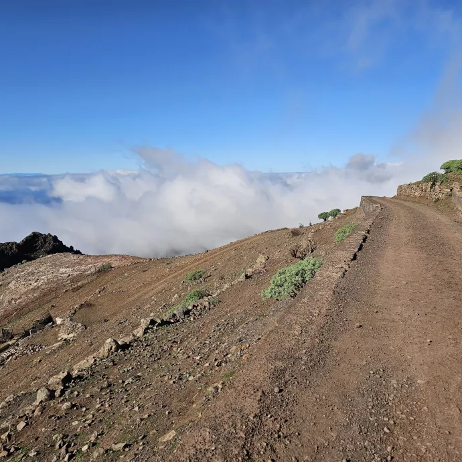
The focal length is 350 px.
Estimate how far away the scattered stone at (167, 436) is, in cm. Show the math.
Opposite edges: (160, 442), (176, 431)
Real span ≈ 23.5 cm
Span in pixels = √((176 − 160)² + (442 − 431)²) = 19 px
Depth = focal length × real span ÷ span in pixels = 350 × 23.5 ÷ 19 = 432.9 cm
